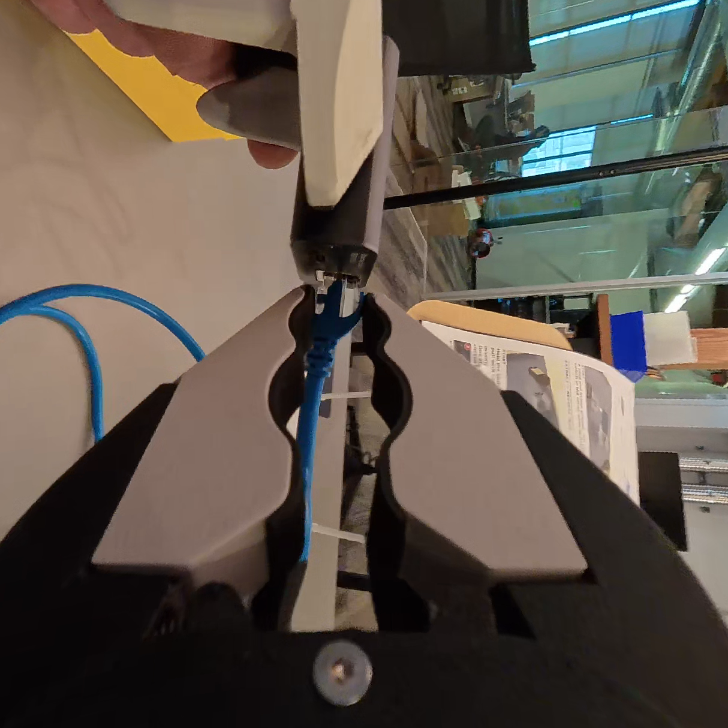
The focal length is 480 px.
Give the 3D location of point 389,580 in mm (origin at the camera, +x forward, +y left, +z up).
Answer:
(417, -18, -179)

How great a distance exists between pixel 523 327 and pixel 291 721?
1.773ft

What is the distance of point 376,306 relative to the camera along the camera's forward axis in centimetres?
12.2

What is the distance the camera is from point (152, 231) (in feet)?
1.22

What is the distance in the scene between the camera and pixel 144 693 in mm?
48

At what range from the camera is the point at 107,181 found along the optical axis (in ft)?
1.08

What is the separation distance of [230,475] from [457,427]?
0.04m

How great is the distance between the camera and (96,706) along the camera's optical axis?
0.05 metres

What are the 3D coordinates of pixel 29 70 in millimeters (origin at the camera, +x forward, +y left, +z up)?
(275, 205, 180)

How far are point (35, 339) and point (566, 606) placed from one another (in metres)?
0.32

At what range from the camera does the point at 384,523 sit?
78 millimetres

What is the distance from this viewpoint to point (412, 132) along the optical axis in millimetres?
4139

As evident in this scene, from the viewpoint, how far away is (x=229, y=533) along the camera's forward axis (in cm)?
6.7

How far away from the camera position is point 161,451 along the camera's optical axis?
7.9 cm

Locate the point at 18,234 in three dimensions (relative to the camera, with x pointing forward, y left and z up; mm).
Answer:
(269, 205, 77)
